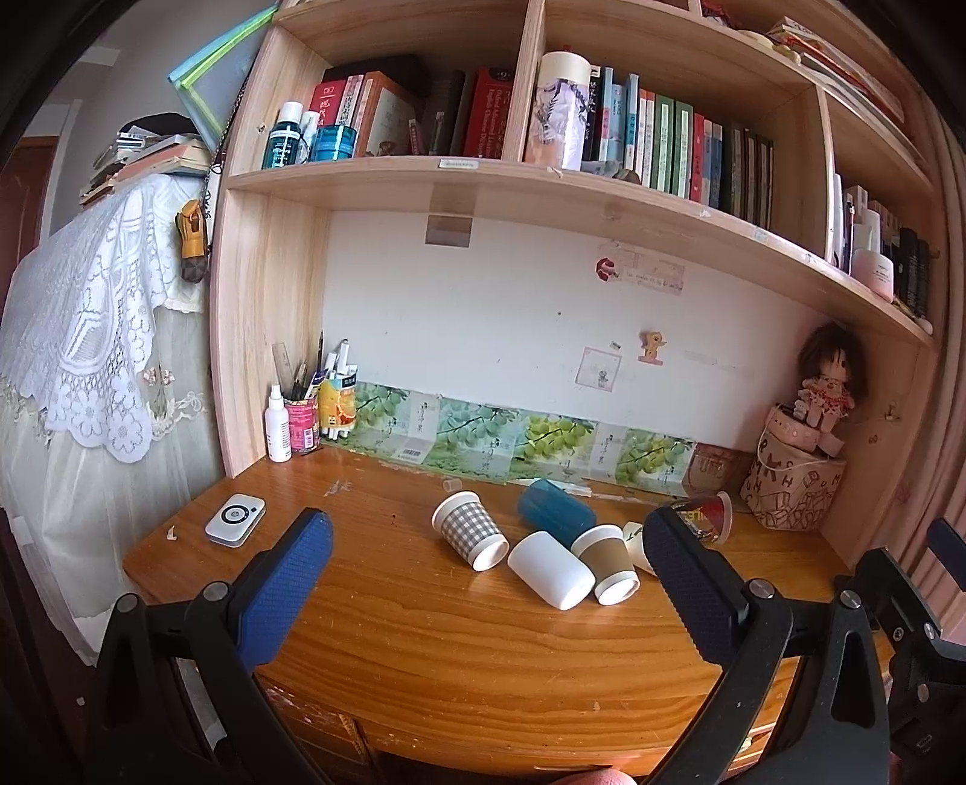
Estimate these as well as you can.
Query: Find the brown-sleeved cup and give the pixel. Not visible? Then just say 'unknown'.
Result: x=605, y=563
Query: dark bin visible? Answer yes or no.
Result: No.
